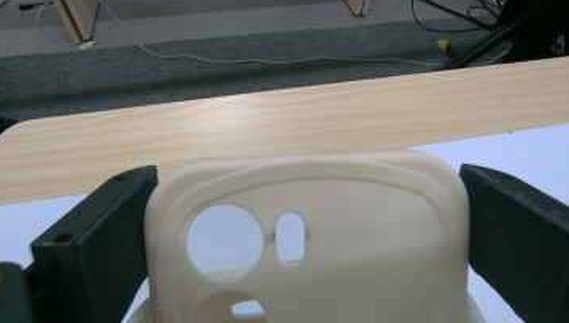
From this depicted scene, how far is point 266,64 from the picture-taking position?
4.409 ft

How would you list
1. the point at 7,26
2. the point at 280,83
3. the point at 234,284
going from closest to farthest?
the point at 234,284 → the point at 280,83 → the point at 7,26

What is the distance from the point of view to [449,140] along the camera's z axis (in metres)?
0.292

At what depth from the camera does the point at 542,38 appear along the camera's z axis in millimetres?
1180

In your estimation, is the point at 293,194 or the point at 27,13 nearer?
the point at 293,194

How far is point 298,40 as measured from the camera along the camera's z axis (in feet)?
4.726

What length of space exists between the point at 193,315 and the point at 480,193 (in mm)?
74

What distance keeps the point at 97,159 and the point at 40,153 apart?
48mm

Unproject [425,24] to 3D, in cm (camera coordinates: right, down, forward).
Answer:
(62.5, -60.8, 152.7)

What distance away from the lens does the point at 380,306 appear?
80 millimetres

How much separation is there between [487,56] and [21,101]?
1.748 m

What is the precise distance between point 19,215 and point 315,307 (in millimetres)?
224

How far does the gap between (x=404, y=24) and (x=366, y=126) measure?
4.693ft

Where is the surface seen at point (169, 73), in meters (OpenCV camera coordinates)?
(-0.437, -0.331, 1.294)

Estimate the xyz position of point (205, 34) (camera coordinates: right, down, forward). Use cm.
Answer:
(-33.4, -54.0, 145.0)

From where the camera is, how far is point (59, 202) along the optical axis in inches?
8.81

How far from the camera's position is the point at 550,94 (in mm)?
331

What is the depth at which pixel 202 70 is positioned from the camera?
4.305 feet

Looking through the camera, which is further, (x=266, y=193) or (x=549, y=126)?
(x=549, y=126)

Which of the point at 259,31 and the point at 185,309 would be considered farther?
the point at 259,31

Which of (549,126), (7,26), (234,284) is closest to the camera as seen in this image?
(234,284)

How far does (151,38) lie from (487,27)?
144.2 centimetres

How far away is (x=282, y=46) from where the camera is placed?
1.409 m
